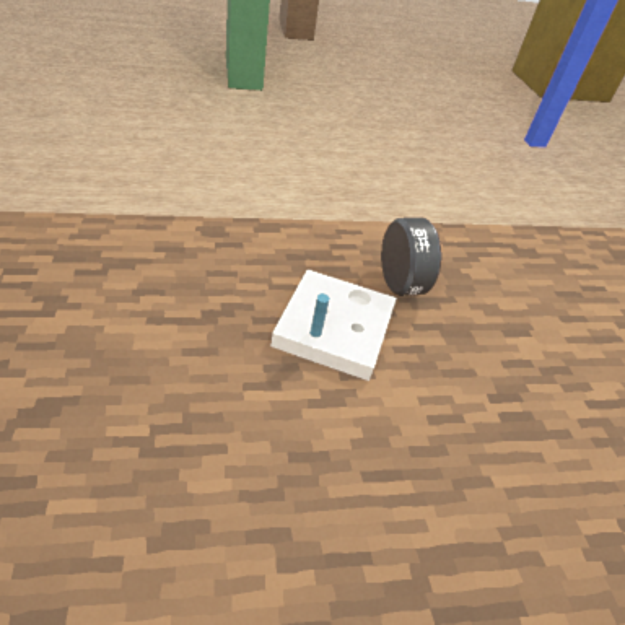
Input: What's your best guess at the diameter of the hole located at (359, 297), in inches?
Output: 1.0
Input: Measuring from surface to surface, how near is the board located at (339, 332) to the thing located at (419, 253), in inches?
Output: 0.4
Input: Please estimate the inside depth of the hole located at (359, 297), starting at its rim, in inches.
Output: 0.4
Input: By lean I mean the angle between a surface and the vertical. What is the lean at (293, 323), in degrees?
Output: 90
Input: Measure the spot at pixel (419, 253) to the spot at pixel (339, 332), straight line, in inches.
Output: 4.6
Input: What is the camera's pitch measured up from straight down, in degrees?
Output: 46
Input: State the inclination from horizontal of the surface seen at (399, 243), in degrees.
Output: 89
